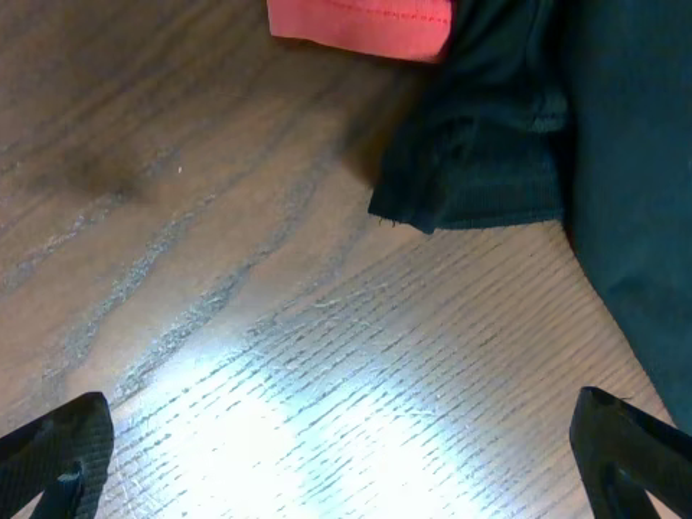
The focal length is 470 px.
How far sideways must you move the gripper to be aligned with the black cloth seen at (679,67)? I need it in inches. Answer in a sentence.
Relative to the jaws, the side-to-side position of the black cloth seen at (679,67) is 4 in right.
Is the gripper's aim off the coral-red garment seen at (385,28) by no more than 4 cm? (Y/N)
N
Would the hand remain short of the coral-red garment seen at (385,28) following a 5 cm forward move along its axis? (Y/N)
Y
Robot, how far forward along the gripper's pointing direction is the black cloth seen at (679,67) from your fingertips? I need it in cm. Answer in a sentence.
Measured along the approach axis, the fingertips are short of the black cloth seen at (679,67) by 8 cm.
